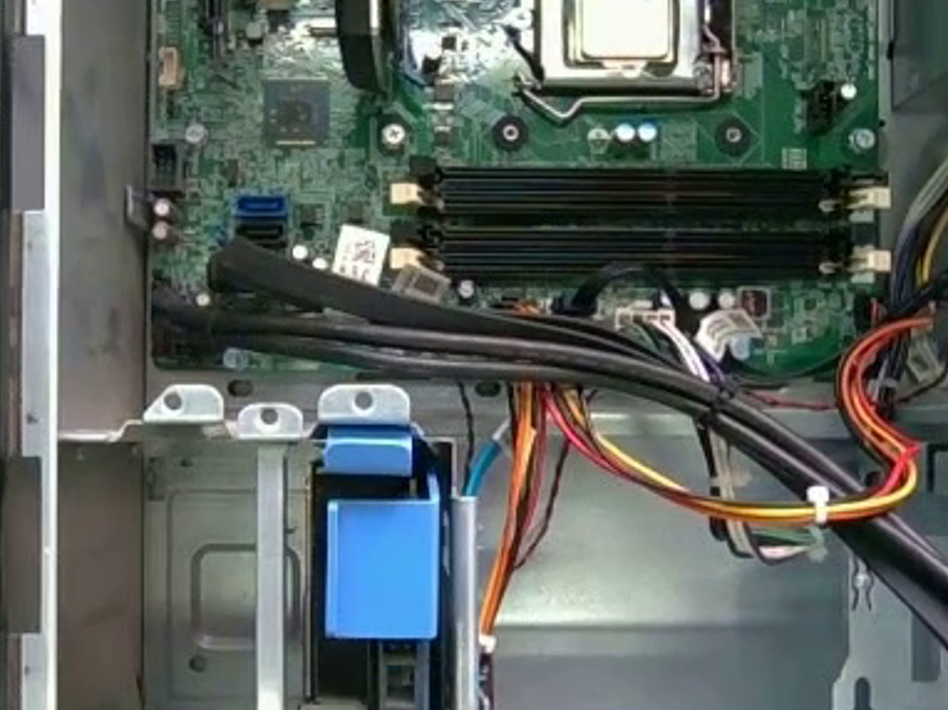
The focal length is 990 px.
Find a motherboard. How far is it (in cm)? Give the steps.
Position in the image: (487, 58)
Endpoints: (152, 91), (877, 91)
Size in pixels = 877 - 152 = 725 px
True size ≈ 24.4 cm
Depth = focal length × true size / size in pixels = 990 × 24.4 / 725 = 33.3 cm
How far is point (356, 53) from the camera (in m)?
0.28
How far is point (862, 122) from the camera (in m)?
0.33
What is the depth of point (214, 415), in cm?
18.4
